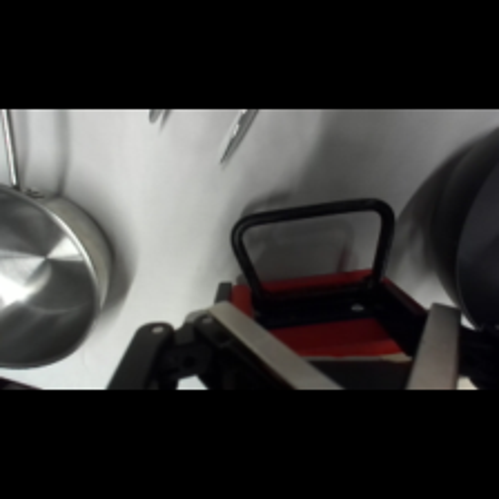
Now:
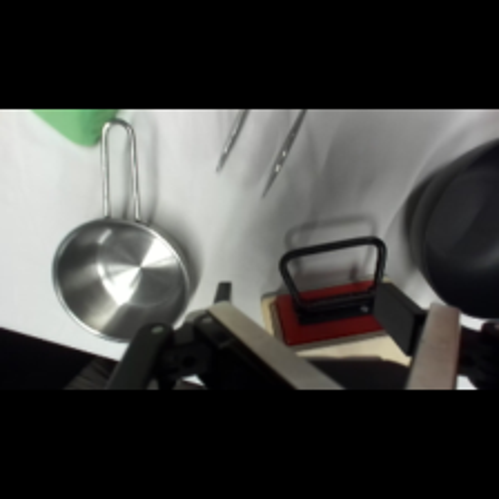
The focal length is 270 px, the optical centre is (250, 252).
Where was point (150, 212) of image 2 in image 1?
[59, 180]
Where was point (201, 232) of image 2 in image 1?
[134, 213]
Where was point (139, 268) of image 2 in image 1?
[43, 259]
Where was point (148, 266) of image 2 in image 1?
[57, 257]
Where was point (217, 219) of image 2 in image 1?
[156, 195]
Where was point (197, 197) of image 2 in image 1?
[126, 160]
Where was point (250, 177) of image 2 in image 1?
[204, 135]
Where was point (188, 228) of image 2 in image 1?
[114, 206]
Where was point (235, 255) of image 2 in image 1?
[182, 247]
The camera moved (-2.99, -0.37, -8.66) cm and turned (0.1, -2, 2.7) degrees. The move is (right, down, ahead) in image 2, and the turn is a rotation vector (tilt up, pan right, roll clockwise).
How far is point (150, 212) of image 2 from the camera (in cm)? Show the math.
Match in image 1: (59, 180)
Lens distortion: small
Corrected for the turn = (59, 180) rotated by (-0.1, 2, -2.7) degrees = (70, 191)
Disparity in x = 70 - 150 = -80 px
Pixels from centre = 70 - 250 = -180 px
Depth = (focal length * move right - pixels from centre * move ahead) / disparity = (270 * (-2.99) - (-180) * (-8.66)) / (-80) = (-807.3 - 1558.8) / (-80) = -2366.1 / (-80) = 29.6 cm
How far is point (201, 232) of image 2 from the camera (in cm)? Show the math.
Match in image 1: (134, 213)
Lens distortion: small
Corrected for the turn = (134, 213) rotated by (-0.1, 2, -2.7) degrees = (143, 219)
Disparity in x = 143 - 201 = -58 px
Pixels from centre = 143 - 250 = -107 px
Depth = (focal length * move right - pixels from centre * move ahead) / disparity = (270 * (-2.99) - (-107) * (-8.66)) / (-58) = (-807.3 - 926.62) / (-58) = -1733.92 / (-58) = 29.9 cm
